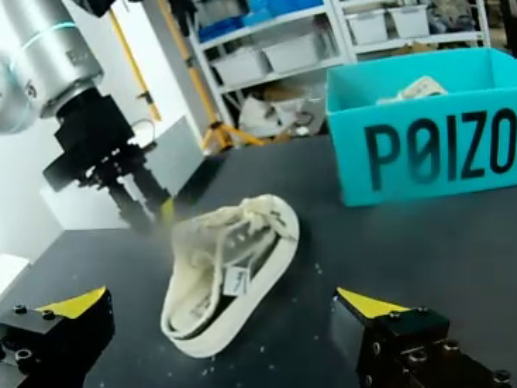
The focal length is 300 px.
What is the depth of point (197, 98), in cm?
252.9
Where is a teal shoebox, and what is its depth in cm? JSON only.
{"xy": [448, 146], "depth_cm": 31.8}
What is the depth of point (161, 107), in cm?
242.6
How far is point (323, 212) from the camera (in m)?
0.454
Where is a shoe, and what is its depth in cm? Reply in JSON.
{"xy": [230, 258], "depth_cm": 33.6}
